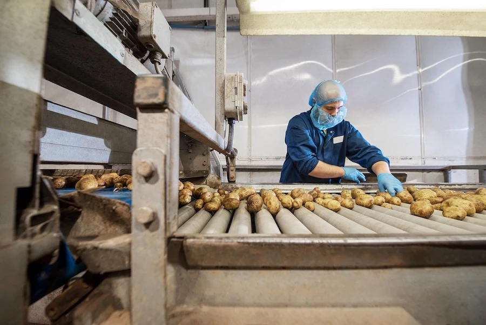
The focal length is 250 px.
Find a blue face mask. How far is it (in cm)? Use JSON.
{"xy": [326, 118], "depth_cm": 171.1}
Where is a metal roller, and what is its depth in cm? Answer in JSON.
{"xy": [419, 220], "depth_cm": 79.3}
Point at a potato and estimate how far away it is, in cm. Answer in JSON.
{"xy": [460, 204], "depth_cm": 85.0}
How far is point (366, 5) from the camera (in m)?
1.16
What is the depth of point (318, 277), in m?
0.60
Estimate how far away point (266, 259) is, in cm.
59.3
